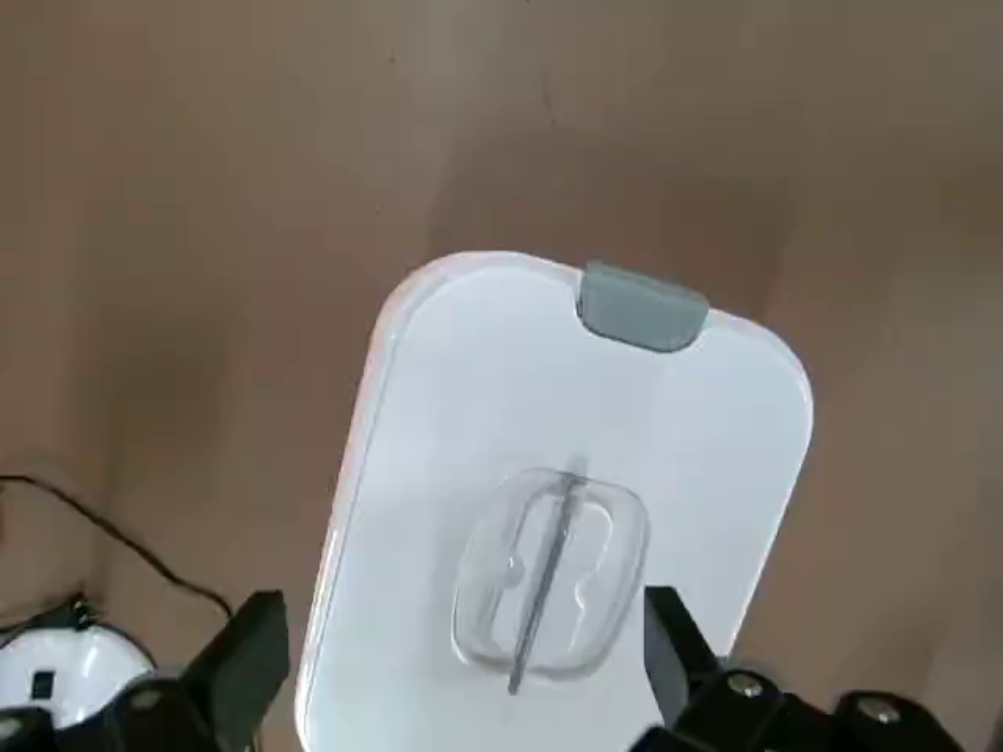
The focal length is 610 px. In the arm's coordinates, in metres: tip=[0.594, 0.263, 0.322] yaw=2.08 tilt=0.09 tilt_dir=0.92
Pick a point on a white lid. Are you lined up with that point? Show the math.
White lid: at (486, 392)
Spot straight below the gripper: (476, 425)
Offset right in the picture ≈ 0.005 m
Offset up in the picture ≈ 0.018 m
Picture right, in the arm's axes = (cos(yaw), sin(yaw)) = (cos(2.08), sin(2.08)) = (-0.487, 0.873)
Picture up, in the arm's axes = (-sin(yaw), cos(yaw)) = (-0.873, -0.487)
Move = offset right · picture right + offset up · picture up = 0.005 · (-0.487, 0.873) + 0.018 · (-0.873, -0.487) = (-0.018, -0.004) m
New position = tip + move = (0.594, 0.263) + (-0.018, -0.004) = (0.576, 0.259) m
Distance to move = √((-0.018)² + (-0.004)²) = 0.018 m
Lined up (within 0.02 m)? 0.018 < 0.02, so yes
